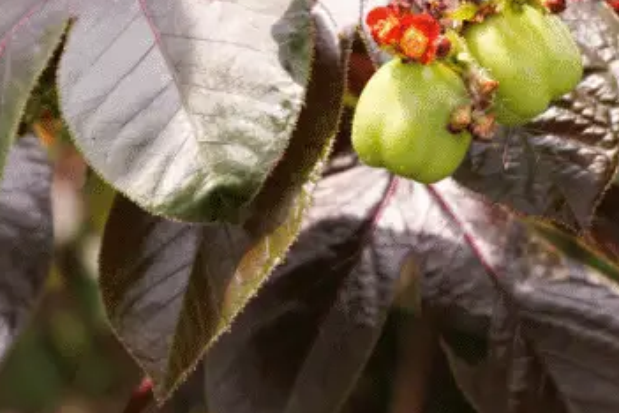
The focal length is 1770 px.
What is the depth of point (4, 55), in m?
0.204
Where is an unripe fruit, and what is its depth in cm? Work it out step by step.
Position in the image: (524, 60)
Edges: (507, 9), (542, 112)
Apparent size = sqrt((542 - 507)^2 + (112 - 9)^2) = 109 px
Actual size: about 1.1 cm
Distance from the camera = focal length * actual size / apparent size = 1770 * 1.1 / 109 = 17.9 cm
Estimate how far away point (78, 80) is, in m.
0.192
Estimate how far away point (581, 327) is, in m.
0.221
